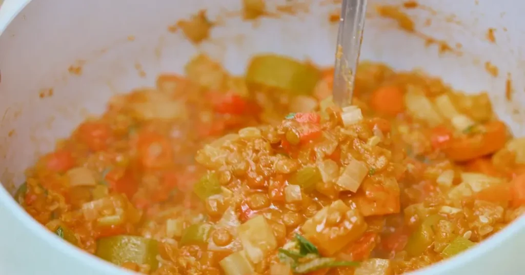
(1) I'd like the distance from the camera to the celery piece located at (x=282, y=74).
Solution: Its depth is about 31.9 cm.
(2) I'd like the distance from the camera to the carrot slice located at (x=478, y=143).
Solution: Its depth is about 29.5 cm.
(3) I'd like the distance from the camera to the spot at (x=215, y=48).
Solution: Its depth is about 32.8 cm.
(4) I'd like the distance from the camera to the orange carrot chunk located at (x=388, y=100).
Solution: Its depth is about 31.3 cm.
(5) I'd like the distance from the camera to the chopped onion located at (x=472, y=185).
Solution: Its depth is about 28.5 cm.
